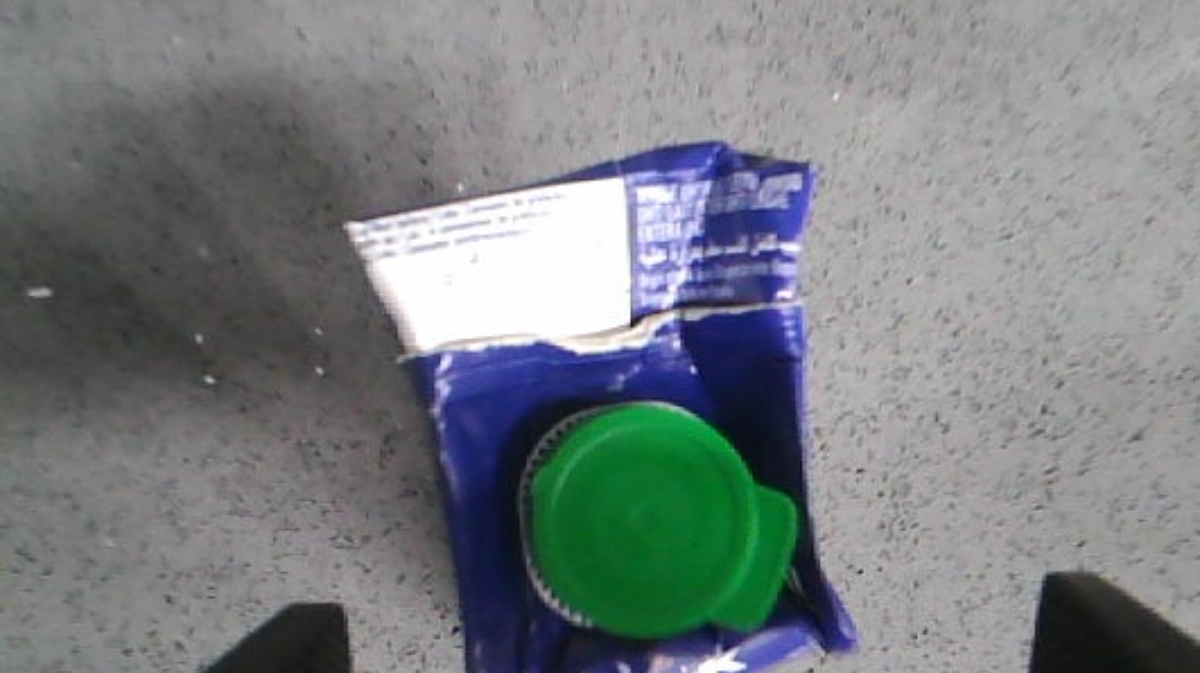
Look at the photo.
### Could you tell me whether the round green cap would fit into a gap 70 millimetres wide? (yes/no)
yes

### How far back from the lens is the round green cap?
156 millimetres from the camera.

